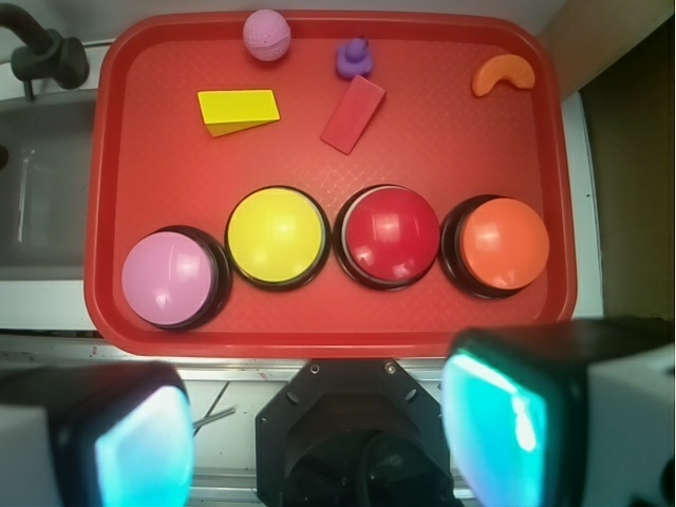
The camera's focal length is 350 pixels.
flat red rectangle visible = yes
the pink domed button distance to camera (millimeters) = 254
distance camera to the pink dimpled ball (millimeters) = 274
depth of the red domed button at column 391, row 235 (millimeters) = 260
